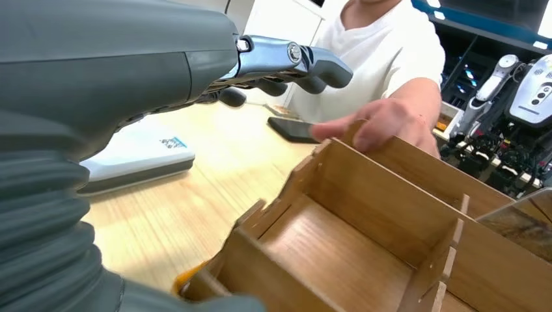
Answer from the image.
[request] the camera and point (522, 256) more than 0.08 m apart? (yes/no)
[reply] yes
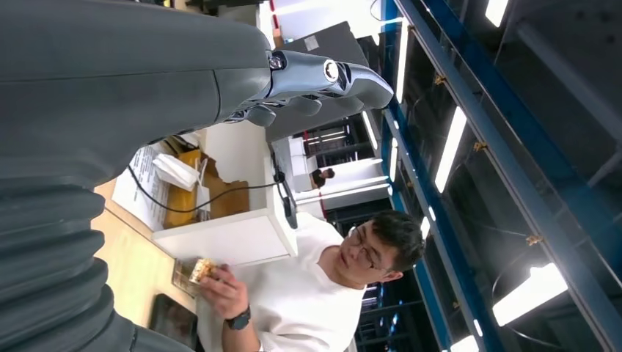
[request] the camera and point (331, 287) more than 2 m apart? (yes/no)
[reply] no
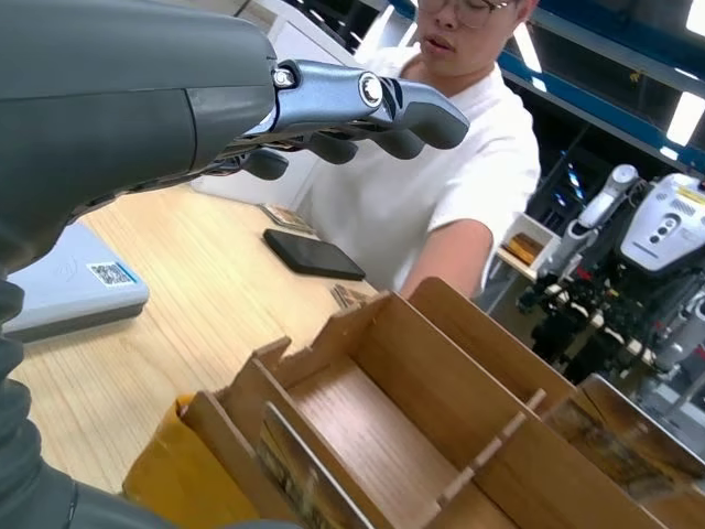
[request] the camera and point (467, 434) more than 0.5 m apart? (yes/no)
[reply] no
